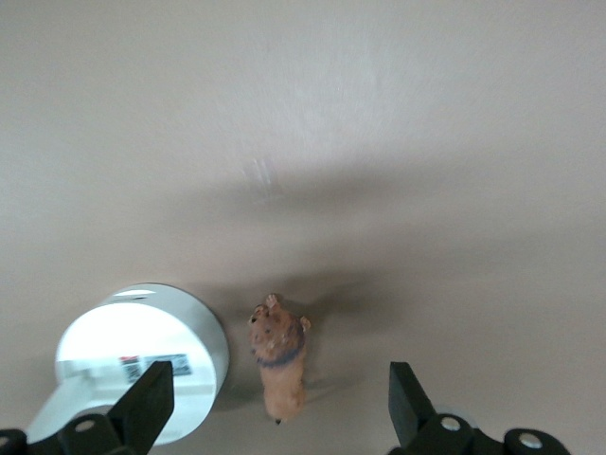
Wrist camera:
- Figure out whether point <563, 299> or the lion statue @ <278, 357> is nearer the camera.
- The lion statue @ <278, 357>.
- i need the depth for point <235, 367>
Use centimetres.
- 29.4 centimetres.
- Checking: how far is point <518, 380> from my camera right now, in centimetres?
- 28.0 centimetres.
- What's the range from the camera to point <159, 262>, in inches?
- 10.8 inches.
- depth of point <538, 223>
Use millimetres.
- 251 millimetres.
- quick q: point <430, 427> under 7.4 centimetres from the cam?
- No.
